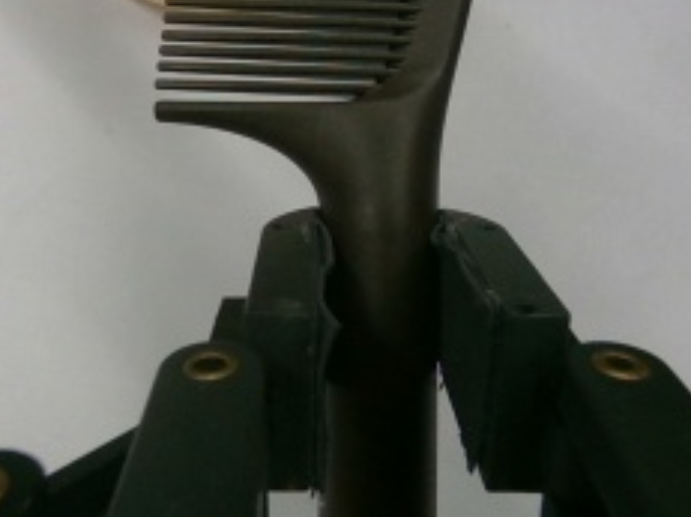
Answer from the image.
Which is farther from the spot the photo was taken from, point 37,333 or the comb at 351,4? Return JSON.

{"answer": "point 37,333"}

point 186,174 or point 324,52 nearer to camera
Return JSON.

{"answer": "point 324,52"}

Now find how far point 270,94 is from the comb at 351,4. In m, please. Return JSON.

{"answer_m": 0.018}

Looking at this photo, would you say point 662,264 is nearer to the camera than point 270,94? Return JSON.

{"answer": false}

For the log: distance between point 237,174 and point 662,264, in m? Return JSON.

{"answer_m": 0.133}

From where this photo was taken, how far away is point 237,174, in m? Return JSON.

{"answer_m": 0.200}

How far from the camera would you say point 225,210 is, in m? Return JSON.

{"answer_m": 0.195}

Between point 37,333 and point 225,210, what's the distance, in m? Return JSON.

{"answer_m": 0.062}

